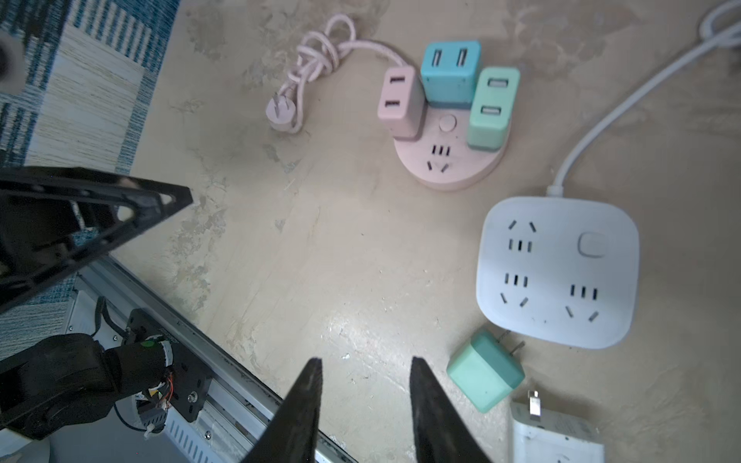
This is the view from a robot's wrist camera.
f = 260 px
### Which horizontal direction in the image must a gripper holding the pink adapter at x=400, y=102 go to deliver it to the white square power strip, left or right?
right

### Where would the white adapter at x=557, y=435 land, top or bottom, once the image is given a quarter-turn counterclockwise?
top

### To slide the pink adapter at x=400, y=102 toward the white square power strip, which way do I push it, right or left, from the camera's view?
right

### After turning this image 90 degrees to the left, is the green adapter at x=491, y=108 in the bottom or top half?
top

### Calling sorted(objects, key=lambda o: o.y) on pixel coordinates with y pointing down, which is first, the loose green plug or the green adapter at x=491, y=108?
the green adapter

